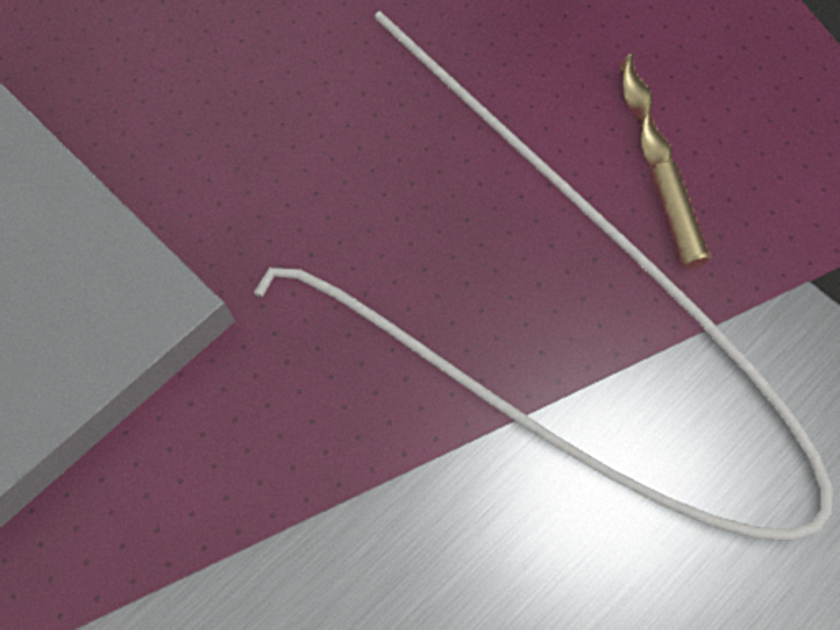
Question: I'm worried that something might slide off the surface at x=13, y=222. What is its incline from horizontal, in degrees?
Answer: 0

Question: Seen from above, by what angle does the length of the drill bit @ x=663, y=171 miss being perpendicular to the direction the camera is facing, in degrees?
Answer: 80

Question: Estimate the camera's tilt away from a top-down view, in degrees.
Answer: 22

